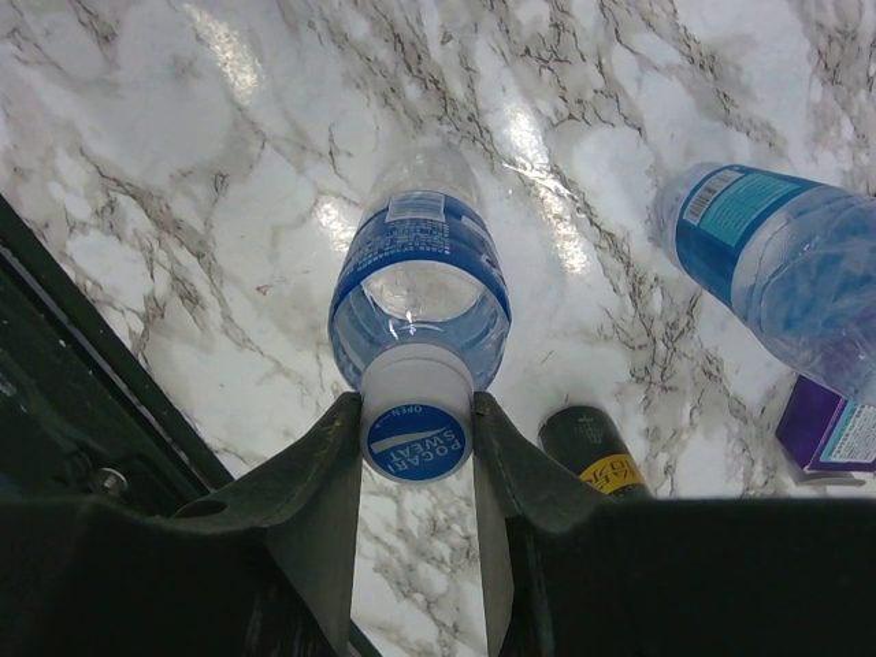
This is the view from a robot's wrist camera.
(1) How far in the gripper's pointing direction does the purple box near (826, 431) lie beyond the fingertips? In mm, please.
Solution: approximately 89 mm
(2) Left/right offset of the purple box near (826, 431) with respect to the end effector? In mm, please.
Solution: 257 mm right
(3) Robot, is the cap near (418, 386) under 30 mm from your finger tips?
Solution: yes
